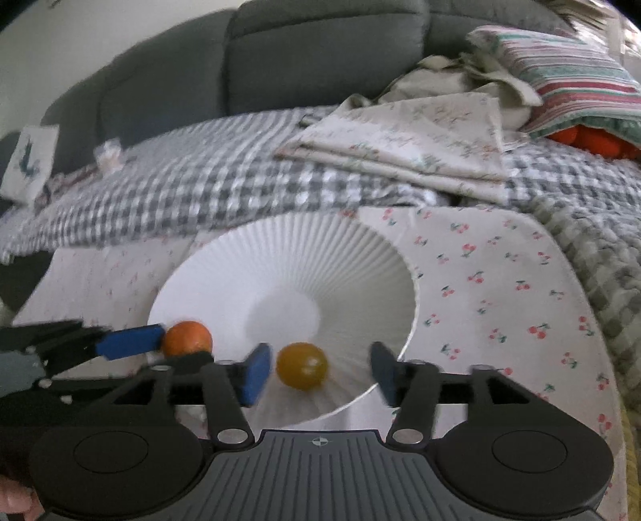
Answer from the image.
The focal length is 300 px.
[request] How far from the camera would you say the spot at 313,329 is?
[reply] 23.9 cm.
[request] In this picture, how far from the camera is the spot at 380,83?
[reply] 63.5 cm.
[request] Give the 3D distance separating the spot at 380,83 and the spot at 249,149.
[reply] 43.3 cm.
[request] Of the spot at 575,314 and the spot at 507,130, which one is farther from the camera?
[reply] The spot at 507,130.
